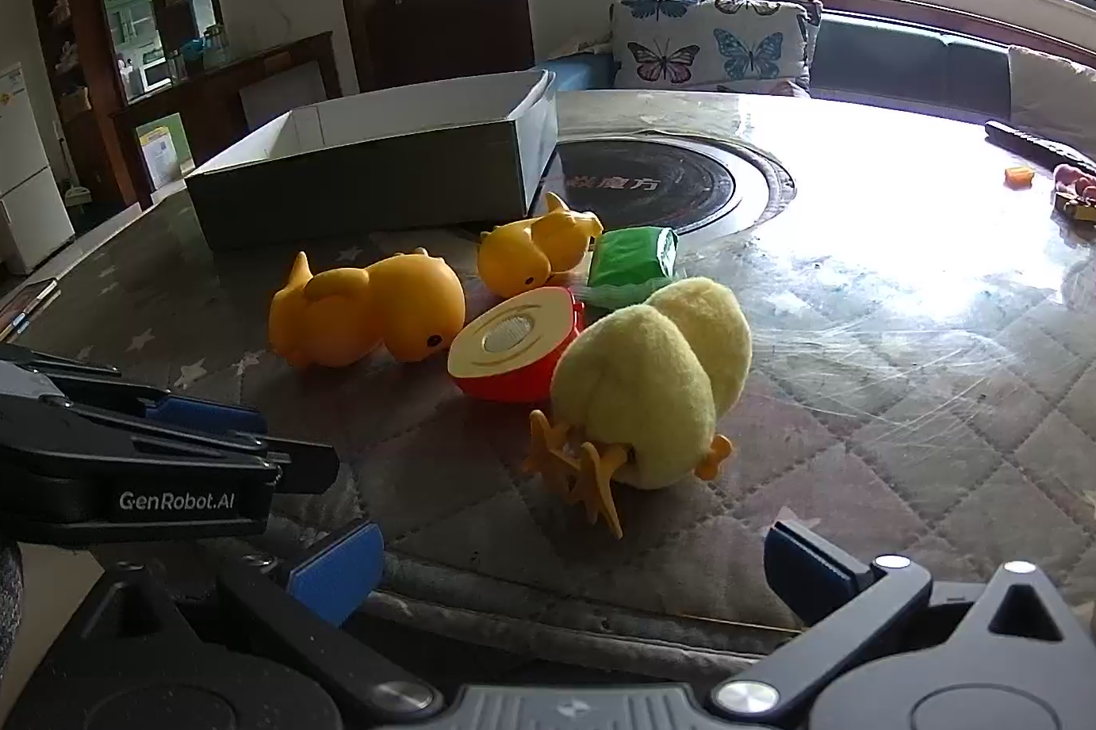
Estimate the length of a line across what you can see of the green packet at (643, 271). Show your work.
Actual span ≈ 3.9 cm
Endpoints: (588, 271), (674, 271)
Apparent span = 674 − 588 = 86 px
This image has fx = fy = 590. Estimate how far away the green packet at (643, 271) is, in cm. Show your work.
Depth = focal length × actual span / apparent span = 590 × 3.9 / 86 = 26.8 cm
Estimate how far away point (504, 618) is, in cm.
15.9
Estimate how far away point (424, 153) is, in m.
0.346
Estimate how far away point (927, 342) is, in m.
0.237
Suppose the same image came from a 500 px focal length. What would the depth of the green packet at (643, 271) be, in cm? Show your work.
Depth = focal length × actual span / apparent span = 500 × 3.9 / 86 = 22.7 cm
